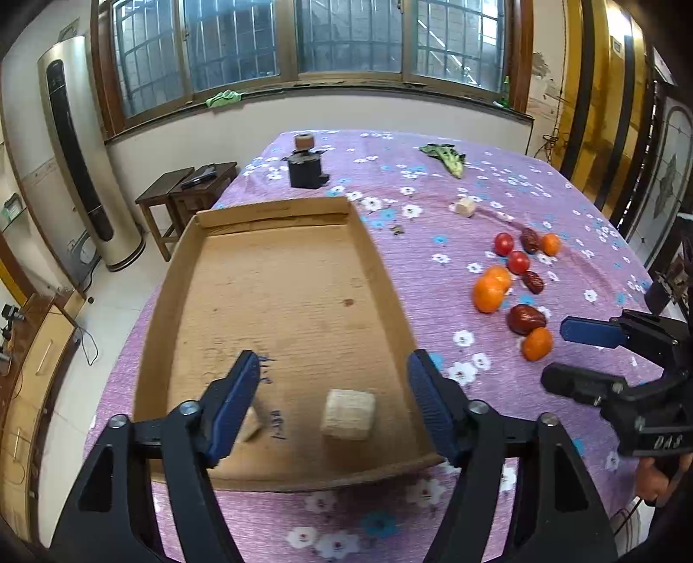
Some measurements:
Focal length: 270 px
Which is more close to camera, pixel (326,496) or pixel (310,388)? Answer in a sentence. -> Pixel (326,496) sits closer.
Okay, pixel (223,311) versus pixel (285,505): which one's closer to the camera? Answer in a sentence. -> Pixel (285,505) is the nearer one.
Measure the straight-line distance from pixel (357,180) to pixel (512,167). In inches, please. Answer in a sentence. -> It comes to 18.7 inches.
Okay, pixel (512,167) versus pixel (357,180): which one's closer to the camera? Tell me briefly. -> pixel (357,180)
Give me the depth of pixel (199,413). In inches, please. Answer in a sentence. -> The depth is 2.8 inches.
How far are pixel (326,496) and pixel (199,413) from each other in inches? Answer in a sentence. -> I'd say 4.9 inches.
